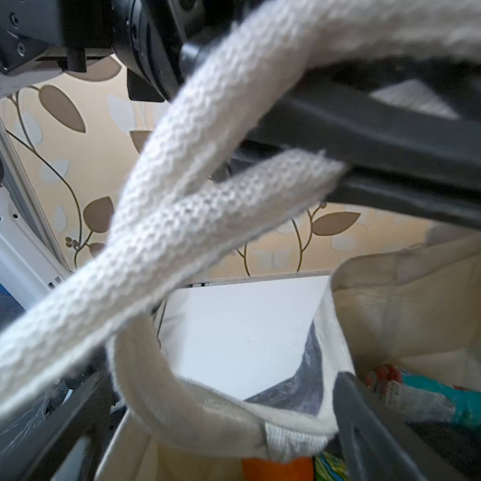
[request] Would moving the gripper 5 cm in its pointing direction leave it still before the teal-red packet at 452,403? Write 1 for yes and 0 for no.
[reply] 1
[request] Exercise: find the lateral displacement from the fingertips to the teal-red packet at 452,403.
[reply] Right by 20.2 cm
